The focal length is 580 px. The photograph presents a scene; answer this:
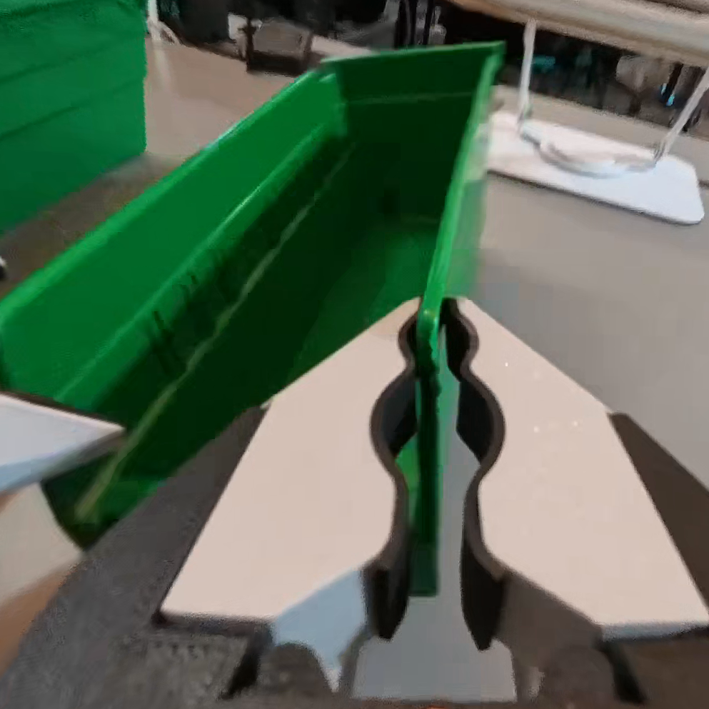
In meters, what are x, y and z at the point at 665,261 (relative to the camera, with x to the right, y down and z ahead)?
(0.231, -0.069, 0.395)

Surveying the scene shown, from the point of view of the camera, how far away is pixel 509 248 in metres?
0.386

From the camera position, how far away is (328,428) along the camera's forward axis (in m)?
0.092

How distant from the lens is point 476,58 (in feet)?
1.004

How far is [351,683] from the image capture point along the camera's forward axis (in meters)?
0.174

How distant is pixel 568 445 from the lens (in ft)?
0.275

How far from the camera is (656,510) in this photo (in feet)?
0.236

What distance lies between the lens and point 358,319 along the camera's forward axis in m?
0.294

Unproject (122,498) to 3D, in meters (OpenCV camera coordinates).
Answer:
(-0.058, 0.037, 0.159)

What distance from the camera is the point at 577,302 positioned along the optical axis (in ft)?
1.123

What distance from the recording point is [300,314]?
0.919ft
